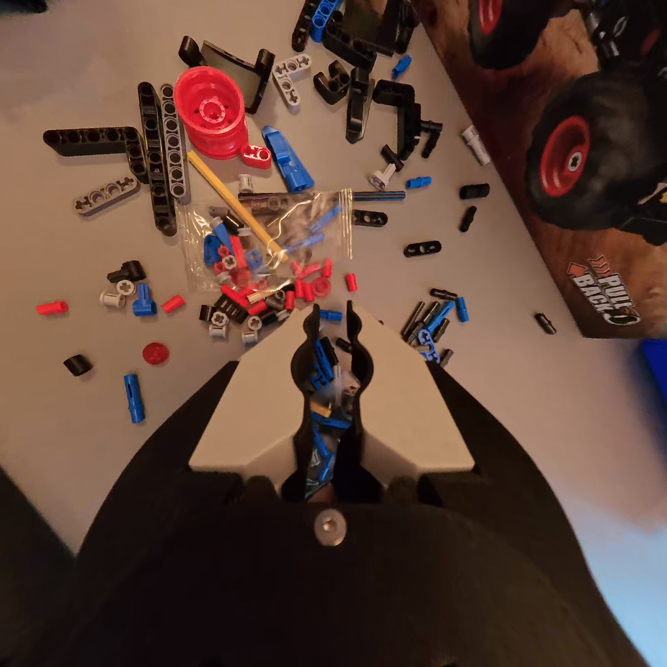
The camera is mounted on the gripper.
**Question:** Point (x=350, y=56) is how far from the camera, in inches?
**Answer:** 6

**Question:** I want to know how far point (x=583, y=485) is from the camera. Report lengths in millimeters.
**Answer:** 195

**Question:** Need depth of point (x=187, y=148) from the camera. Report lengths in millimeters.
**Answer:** 146

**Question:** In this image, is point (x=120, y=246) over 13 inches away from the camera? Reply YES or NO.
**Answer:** NO

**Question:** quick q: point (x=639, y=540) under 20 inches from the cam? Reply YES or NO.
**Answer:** YES

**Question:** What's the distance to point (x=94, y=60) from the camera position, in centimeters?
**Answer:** 14

